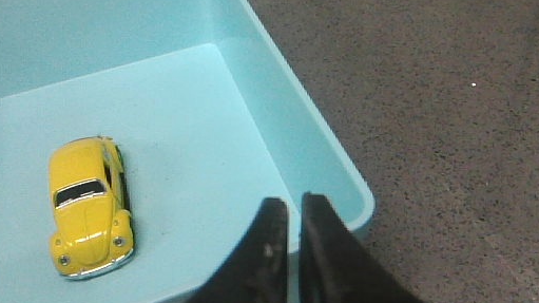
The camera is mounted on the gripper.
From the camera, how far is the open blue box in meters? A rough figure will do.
Approximately 0.29 meters
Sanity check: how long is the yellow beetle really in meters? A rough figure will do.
Approximately 0.09 meters
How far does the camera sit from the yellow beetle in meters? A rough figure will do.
Approximately 0.31 meters
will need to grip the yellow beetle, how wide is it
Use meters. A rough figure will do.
Approximately 0.05 meters
